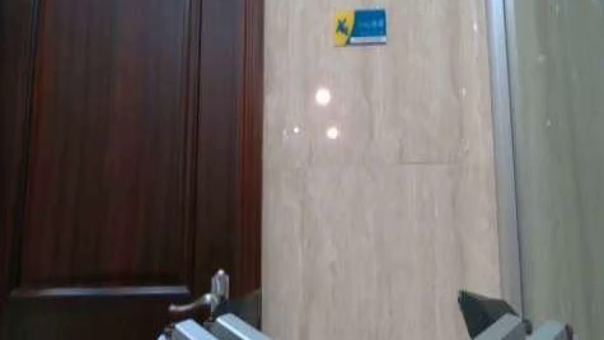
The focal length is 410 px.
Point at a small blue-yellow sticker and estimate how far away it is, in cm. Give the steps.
Position in the image: (354, 26)
Edges: (334, 29), (386, 26)
Span in the image = sqrt((386 - 334)^2 + (29 - 26)^2) = 52 px
Physical span: about 11.6 cm
Distance from the camera = focal length * physical span / span in the image = 410 * 11.6 / 52 = 91.5 cm
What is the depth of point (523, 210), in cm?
83.4
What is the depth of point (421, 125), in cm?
88.9
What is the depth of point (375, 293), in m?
0.85
